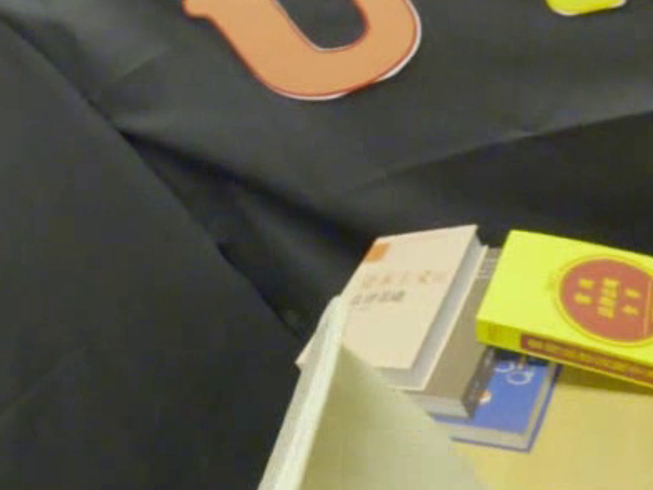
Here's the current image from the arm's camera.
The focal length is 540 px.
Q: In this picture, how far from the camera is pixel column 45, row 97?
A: Close to 86.2 centimeters.
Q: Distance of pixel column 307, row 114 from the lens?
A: That's 86.2 centimeters.
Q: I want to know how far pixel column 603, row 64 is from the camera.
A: Somewhere near 63.0 centimeters.
